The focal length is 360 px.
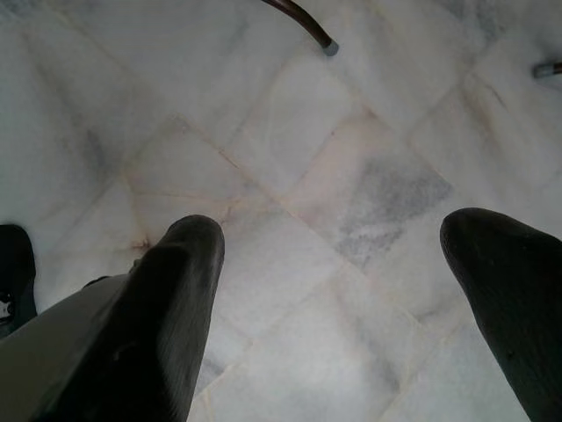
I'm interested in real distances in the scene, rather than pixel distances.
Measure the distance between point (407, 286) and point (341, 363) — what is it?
0.193 meters

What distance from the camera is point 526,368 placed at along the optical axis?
0.224ft

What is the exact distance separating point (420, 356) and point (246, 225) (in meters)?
0.418

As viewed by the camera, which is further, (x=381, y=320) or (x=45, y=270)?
(x=381, y=320)

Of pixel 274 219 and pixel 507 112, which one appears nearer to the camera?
pixel 274 219

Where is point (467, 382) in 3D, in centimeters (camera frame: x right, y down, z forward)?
(36.3, 34.6, 69.0)

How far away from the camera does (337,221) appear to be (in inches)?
26.22

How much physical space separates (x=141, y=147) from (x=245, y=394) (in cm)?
47.7

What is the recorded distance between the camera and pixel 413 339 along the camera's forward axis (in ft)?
2.229

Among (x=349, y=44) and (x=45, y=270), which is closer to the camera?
(x=45, y=270)

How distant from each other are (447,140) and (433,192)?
107mm

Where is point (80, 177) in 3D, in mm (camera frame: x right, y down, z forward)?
(-345, -49, 605)

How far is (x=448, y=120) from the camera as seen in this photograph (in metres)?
0.699

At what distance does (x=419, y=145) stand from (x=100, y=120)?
1.924 feet

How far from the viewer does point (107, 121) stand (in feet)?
2.010

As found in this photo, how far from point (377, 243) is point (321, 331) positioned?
193 millimetres

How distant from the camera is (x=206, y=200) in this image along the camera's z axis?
2.080 feet

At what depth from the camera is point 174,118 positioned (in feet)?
2.060

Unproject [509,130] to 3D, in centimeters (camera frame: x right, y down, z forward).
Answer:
(46.4, -15.3, 72.1)

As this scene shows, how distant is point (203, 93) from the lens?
635mm

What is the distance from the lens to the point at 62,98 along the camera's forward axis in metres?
0.604
